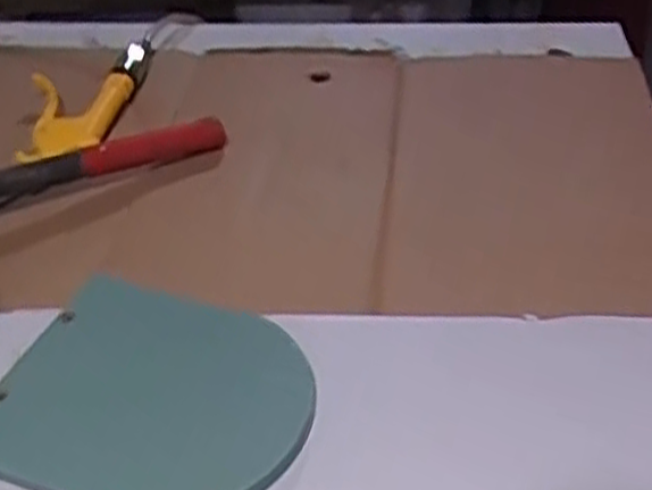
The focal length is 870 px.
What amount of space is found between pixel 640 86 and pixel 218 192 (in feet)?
1.28

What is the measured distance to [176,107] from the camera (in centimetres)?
76.7

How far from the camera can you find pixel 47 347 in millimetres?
515

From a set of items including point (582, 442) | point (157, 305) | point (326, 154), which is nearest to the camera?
point (582, 442)

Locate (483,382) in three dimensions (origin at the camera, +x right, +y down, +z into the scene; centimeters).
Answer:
(9.0, 7.9, 49.2)

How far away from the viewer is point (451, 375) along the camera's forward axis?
493 millimetres

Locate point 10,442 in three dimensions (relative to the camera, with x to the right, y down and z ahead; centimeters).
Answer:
(-17.1, 10.7, 47.6)

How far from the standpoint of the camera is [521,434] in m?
0.47

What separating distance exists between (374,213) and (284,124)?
119 millimetres

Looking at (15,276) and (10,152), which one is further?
(10,152)

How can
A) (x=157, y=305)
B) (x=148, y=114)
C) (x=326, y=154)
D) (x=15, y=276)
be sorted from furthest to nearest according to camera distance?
(x=148, y=114) > (x=326, y=154) > (x=15, y=276) > (x=157, y=305)

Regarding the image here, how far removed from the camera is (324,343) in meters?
0.52

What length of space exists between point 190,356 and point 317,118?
0.971ft

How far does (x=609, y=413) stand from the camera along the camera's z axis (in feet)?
1.61

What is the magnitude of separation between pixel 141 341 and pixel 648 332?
30.4 cm

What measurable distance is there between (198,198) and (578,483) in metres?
0.38

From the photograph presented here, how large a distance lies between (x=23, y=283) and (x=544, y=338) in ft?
1.17

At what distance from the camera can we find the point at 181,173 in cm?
71.1

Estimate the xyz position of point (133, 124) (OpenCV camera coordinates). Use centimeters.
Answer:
(-17.1, -10.7, 78.2)

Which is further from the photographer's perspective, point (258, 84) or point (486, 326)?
point (258, 84)

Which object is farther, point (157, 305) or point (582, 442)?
point (157, 305)

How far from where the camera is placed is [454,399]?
484 mm

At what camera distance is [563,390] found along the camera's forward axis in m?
0.50
